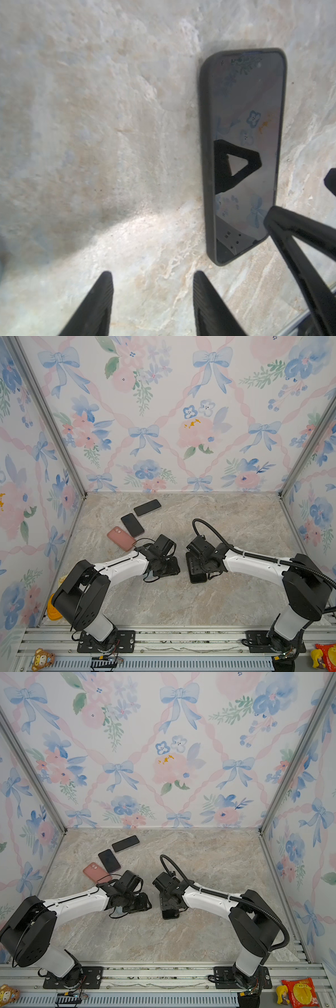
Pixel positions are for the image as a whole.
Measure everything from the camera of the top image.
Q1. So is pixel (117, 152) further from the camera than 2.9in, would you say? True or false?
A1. True

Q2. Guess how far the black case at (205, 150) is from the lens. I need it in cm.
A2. Roughly 13.5cm

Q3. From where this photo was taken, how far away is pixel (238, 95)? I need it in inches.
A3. Roughly 5.3in

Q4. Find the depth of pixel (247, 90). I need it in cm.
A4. Roughly 13.9cm

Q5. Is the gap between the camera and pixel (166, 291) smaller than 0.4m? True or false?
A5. True

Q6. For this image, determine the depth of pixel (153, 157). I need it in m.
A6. Roughly 0.120m

